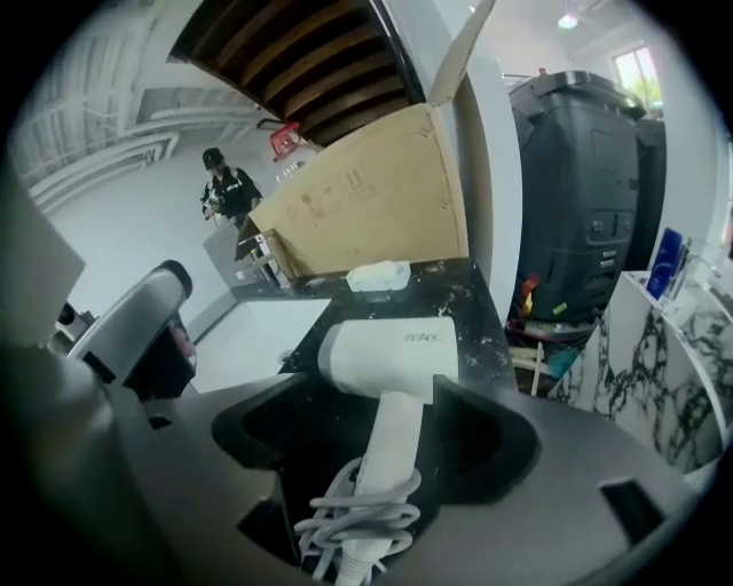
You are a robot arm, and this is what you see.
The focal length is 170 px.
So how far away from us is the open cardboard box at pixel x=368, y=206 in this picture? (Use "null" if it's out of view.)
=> The camera is 322 millimeters from the open cardboard box at pixel x=368, y=206.
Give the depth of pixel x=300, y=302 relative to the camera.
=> 404 millimeters.
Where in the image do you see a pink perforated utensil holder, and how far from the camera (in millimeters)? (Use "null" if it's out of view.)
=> null
